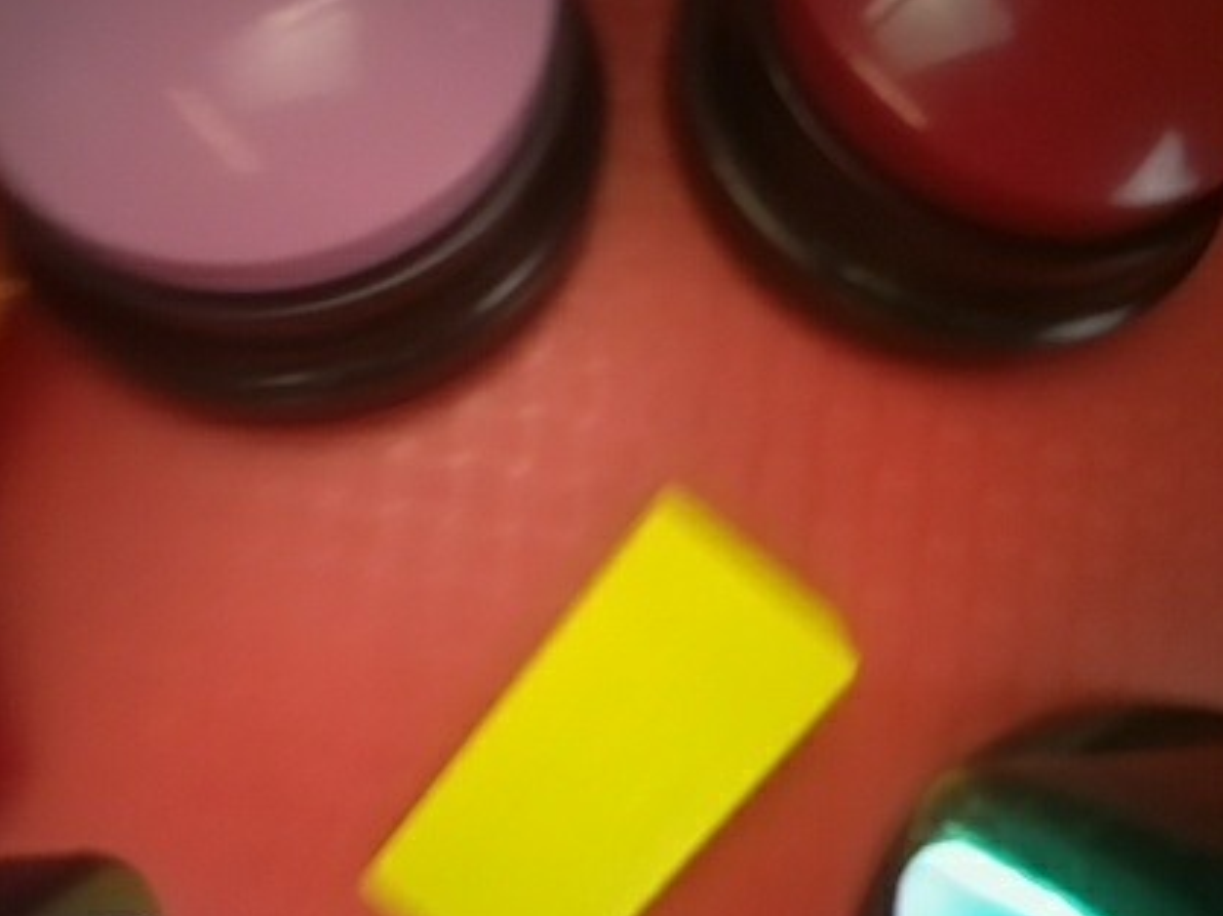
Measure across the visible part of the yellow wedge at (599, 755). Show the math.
Actual span ≈ 3.0 cm
Endpoints: (512, 686), (707, 840)
Span in pixels = √((707 - 512)² + (840 - 686)²) = 248 px
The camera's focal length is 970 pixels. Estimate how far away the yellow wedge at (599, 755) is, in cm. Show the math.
Depth = focal length · actual span / span in pixels = 970 · 3.0 / 248 = 11.7 cm
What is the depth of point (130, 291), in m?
0.112
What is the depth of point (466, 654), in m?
0.131
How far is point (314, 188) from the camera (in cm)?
10.7
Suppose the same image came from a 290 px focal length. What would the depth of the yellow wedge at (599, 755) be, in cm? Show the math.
Depth = focal length · actual span / span in pixels = 290 · 3.0 / 248 = 3.5 cm
